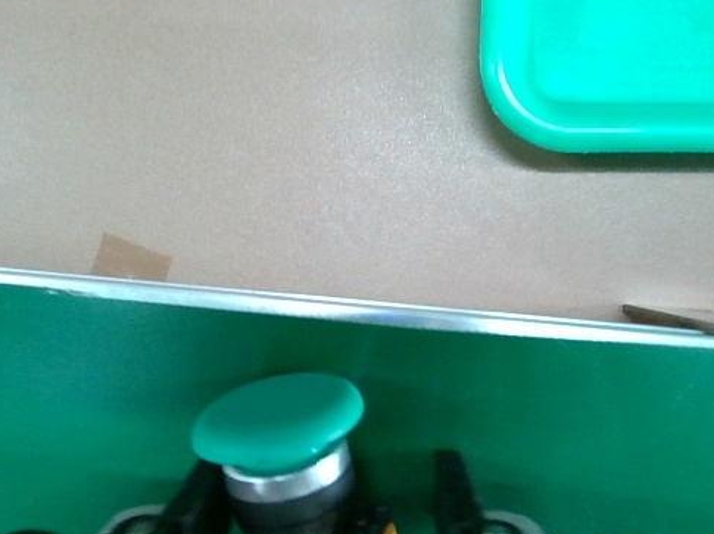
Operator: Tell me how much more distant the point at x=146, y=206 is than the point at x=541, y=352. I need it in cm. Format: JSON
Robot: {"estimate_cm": 8.3}
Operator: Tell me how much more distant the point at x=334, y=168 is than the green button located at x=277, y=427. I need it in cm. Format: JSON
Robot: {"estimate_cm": 9.4}
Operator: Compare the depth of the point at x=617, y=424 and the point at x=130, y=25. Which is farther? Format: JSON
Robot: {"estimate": "point at x=130, y=25"}
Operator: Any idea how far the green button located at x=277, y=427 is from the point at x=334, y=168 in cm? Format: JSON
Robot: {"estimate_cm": 11.8}
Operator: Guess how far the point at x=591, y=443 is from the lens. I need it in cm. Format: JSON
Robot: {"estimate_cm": 14.1}
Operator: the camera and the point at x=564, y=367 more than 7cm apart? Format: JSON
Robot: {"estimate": true}
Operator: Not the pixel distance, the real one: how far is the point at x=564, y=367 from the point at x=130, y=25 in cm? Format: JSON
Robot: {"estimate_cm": 20.0}
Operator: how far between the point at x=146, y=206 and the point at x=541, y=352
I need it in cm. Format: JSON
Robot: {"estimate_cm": 15.9}
